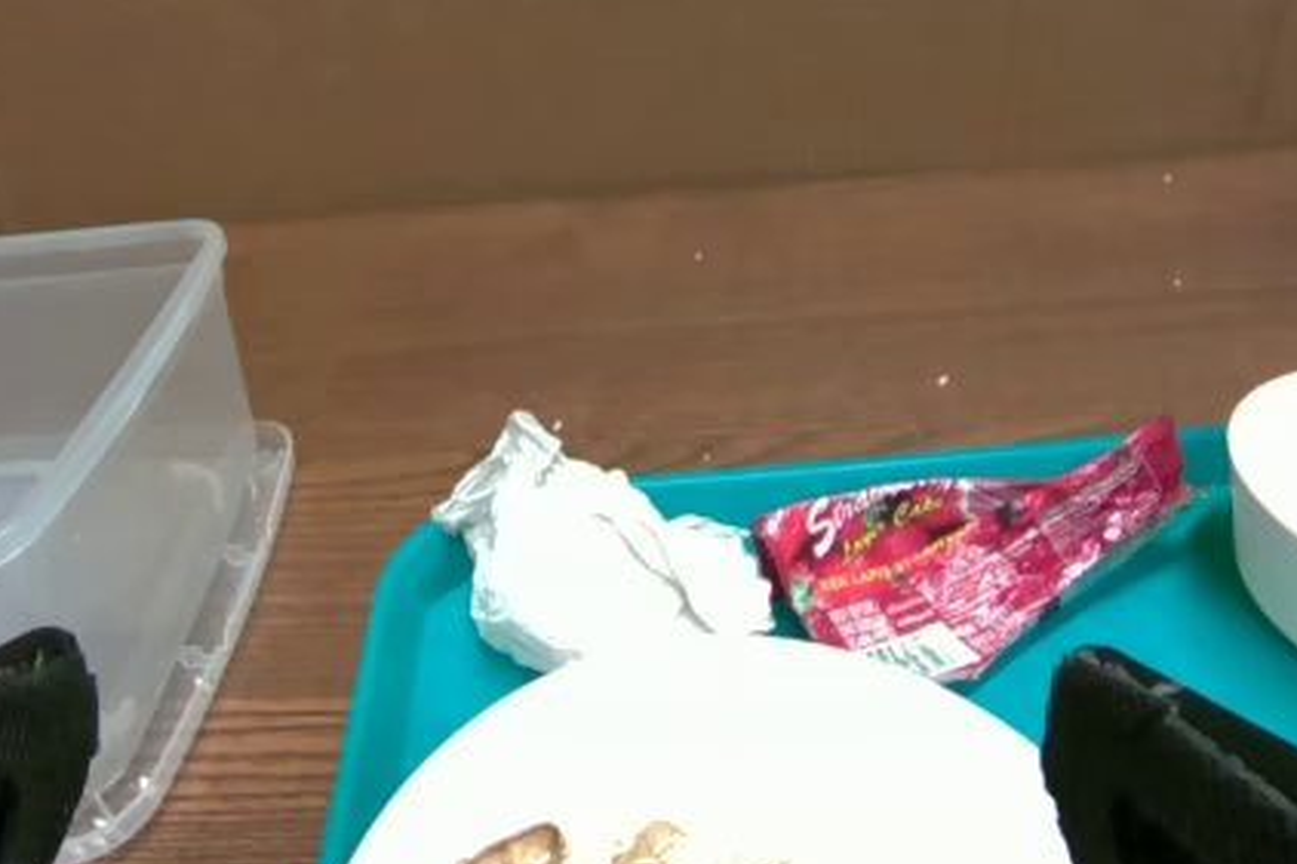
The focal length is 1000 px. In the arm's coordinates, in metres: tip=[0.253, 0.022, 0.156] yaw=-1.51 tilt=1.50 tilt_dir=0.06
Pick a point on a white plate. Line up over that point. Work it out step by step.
White plate: at (766, 742)
Spot straight below the gripper: below the picture
Gap right in the picture ≈ 0.038 m
Gap up in the picture ≈ 0.104 m
Picture right, in the arm's axes = (cos(yaw), sin(yaw)) = (cos(-1.51), sin(-1.51)) = (0.061, -0.998)
Picture up, in the arm's axes = (-sin(yaw), cos(yaw)) = (0.998, 0.061)
Move = gap right × picture right + gap up × picture up = 0.038 × (0.061, -0.998) + 0.104 × (0.998, 0.061) = (0.106, -0.032) m
Target = tip + move = (0.253, 0.022) + (0.106, -0.032) = (0.359, -0.010) m
Length of the move = √(0.106² + (-0.032)²) = 0.111 m
Lined up to begin with (within 0.02 m)? 0.111 ≥ 0.02, so no
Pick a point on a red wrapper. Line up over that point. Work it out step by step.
Red wrapper: at (923, 570)
Spot straight below the gripper: below the picture
Gap right in the picture ≈ 0.095 m
Gap up in the picture ≈ 0.161 m
Picture right, in the arm's axes = (cos(yaw), sin(yaw)) = (cos(-1.51), sin(-1.51)) = (0.061, -0.998)
Picture up, in the arm's axes = (-sin(yaw), cos(yaw)) = (0.998, 0.061)
Move = gap right × picture right + gap up × picture up = 0.095 × (0.061, -0.998) + 0.161 × (0.998, 0.061) = (0.166, -0.085) m
Target = tip + move = (0.253, 0.022) + (0.166, -0.085) = (0.419, -0.063) m
Length of the move = √(0.166² + (-0.085)²) = 0.186 m
Lined up to begin with (within 0.02 m)? 0.186 ≥ 0.02, so no
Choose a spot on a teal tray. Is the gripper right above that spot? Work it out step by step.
Teal tray: at (1169, 607)
Spot straight below the gripper: below the picture
Gap right in the picture ≈ 0.168 m
Gap up in the picture ≈ 0.152 m
Picture right, in the arm's axes = (cos(yaw), sin(yaw)) = (cos(-1.51), sin(-1.51)) = (0.061, -0.998)
Picture up, in the arm's axes = (-sin(yaw), cos(yaw)) = (0.998, 0.061)
Move = gap right × picture right + gap up × picture up = 0.168 × (0.061, -0.998) + 0.152 × (0.998, 0.061) = (0.162, -0.158) m
Target = tip + move = (0.253, 0.022) + (0.162, -0.158) = (0.415, -0.136) m
Length of the move = √(0.162² + (-0.158)²) = 0.226 m
Lined up (within 0.02 m)? 0.226 ≥ 0.02, so no
